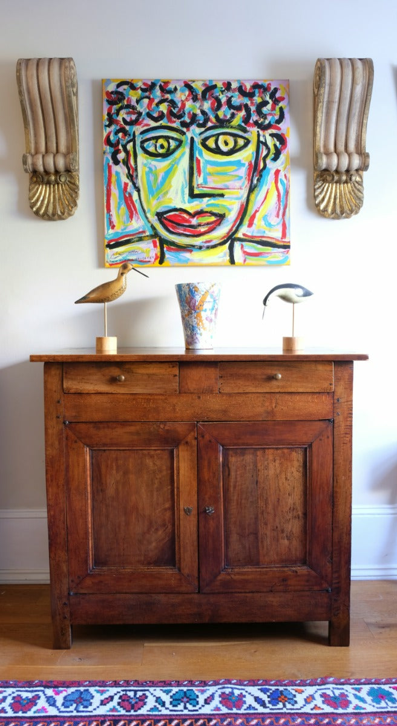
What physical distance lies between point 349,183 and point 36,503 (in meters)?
1.86

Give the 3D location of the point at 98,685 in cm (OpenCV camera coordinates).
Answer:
(-29, 93, 151)

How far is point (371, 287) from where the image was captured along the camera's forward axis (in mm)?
2189

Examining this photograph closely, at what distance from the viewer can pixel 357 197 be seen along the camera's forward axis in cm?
212

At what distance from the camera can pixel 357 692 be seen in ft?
4.81

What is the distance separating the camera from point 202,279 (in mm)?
2152

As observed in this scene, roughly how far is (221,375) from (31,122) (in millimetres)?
1285

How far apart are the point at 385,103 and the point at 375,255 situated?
62 centimetres

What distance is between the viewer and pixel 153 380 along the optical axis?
1634 millimetres

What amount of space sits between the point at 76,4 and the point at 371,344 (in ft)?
6.01

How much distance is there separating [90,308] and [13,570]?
3.76 ft

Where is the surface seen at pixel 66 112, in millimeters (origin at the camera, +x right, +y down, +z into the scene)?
(-514, -978, 2037)

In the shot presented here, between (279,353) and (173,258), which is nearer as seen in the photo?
(279,353)

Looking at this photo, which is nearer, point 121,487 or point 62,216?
point 121,487

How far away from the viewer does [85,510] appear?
1.65m

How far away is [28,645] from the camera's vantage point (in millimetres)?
1717

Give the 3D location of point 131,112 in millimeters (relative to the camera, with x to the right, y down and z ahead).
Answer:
(-268, -1004, 2092)

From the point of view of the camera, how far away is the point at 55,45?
6.88 ft

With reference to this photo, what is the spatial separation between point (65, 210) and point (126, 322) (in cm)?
51

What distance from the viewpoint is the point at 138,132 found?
210cm
